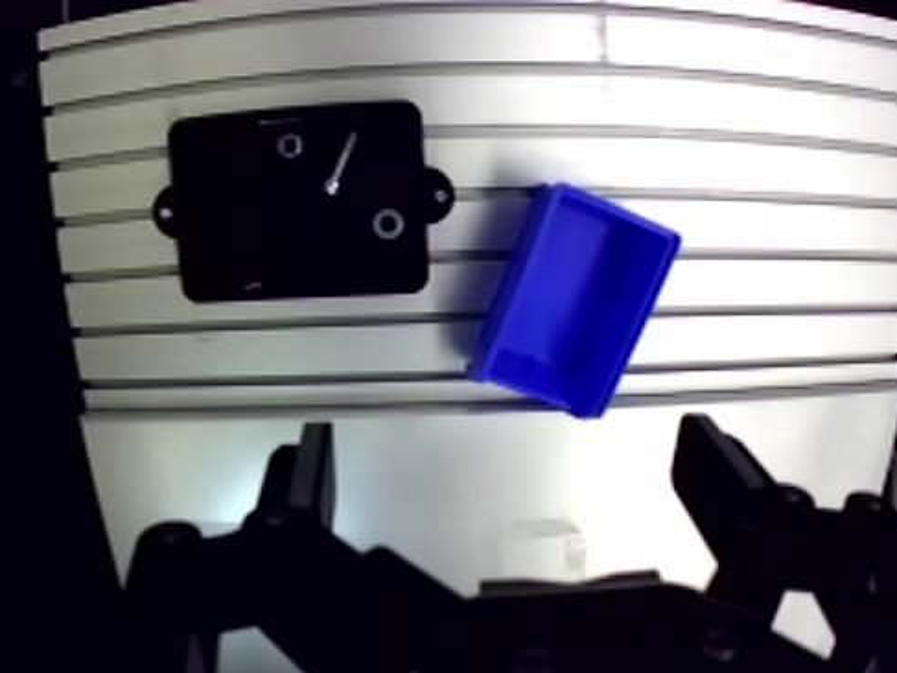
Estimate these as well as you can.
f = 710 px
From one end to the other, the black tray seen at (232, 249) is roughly 241 mm.
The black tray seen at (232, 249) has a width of 150 mm.
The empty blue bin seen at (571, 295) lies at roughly 563 mm from the camera.
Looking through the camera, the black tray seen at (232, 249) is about 553 mm away.
